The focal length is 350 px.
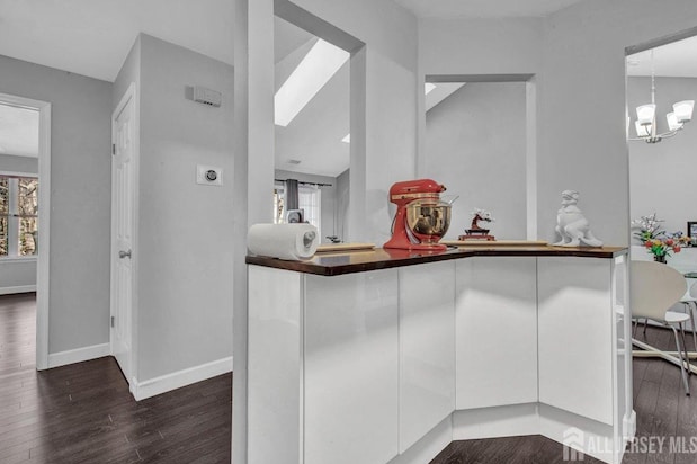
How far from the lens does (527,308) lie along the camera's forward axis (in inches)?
70.7

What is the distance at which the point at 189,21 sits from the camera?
2.21 metres

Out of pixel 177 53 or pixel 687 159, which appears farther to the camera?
pixel 687 159

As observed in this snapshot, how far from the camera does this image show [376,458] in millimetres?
1329

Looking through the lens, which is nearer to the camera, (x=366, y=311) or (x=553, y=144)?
(x=366, y=311)

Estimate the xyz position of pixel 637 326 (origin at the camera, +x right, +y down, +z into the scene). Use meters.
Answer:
(3.15, 1.02, 3.80)

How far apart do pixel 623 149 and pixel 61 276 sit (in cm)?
399

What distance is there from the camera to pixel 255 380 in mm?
1344

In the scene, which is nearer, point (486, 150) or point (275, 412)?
point (275, 412)

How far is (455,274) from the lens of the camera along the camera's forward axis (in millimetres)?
1762

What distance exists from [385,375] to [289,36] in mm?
2442

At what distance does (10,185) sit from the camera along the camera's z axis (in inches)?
240

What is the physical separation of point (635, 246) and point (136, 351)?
16.7ft

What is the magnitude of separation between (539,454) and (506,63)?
86.4 inches

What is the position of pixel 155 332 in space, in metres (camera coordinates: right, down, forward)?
(-1.29, 0.68, 2.37)

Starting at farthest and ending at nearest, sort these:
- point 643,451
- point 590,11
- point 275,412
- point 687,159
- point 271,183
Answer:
point 687,159, point 590,11, point 643,451, point 271,183, point 275,412

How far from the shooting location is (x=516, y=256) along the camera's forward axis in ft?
5.57

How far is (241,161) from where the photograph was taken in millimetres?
1400

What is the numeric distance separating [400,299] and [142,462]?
1.44m

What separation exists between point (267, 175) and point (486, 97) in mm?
3745

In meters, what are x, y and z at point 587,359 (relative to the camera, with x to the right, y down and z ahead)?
(1.14, 0.61, 1.67)

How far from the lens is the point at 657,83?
4.04 meters

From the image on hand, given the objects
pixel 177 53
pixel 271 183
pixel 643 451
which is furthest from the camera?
pixel 177 53
